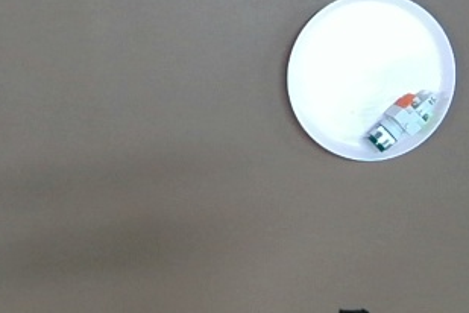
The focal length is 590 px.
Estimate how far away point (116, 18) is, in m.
0.653
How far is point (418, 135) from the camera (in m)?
0.642
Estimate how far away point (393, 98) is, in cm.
65.9
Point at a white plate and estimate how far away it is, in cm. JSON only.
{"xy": [371, 49], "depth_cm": 65.3}
